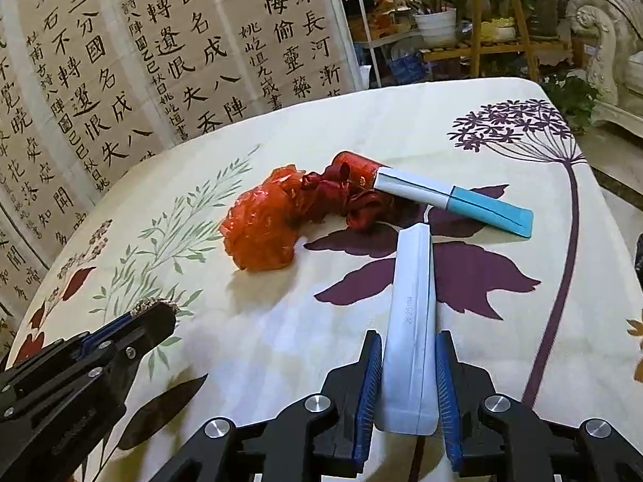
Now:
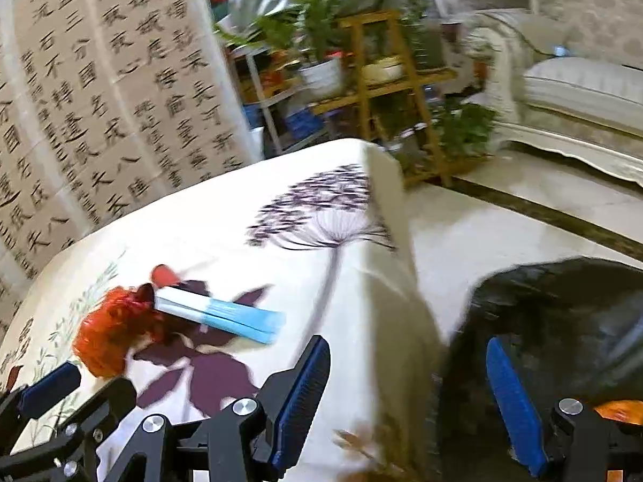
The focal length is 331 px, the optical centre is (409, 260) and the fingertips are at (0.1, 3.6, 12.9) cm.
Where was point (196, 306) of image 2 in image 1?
[435, 188]
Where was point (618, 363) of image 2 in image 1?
out of view
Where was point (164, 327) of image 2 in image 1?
[374, 212]
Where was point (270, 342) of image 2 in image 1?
[529, 236]
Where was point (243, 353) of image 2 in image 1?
[493, 246]
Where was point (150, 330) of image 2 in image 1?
[348, 214]
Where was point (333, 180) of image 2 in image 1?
[530, 108]
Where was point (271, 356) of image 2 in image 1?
[536, 250]
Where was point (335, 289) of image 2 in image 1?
[579, 199]
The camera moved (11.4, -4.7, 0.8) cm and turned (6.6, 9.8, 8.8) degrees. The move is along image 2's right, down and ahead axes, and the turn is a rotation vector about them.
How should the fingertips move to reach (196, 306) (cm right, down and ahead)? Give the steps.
Match in image 1: (435, 188)
Lens distortion: too large to triangulate
Estimated depth ≈ 17.5 cm
Right of the camera ≈ -13.4 cm
Down from the camera ≈ 2.9 cm
Offset = (right, down, depth) − fingertips = (-13.4, 2.9, 17.5) − (0.1, 3.6, 12.9) = (-13.5, -0.7, 4.6) cm
Would closing now pinch that exact spot? no
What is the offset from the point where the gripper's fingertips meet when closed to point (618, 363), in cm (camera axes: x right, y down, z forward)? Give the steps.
Match in image 1: out of view, so can't triangulate
Estimated depth ≈ 23.9 cm
Right of the camera ≈ 18.4 cm
Down from the camera ≈ 9.1 cm
Offset = (right, down, depth) − fingertips = (18.4, 9.1, 23.9) − (0.1, 3.6, 12.9) = (18.3, 5.5, 11.0) cm
Would closing now pinch that exact spot? no
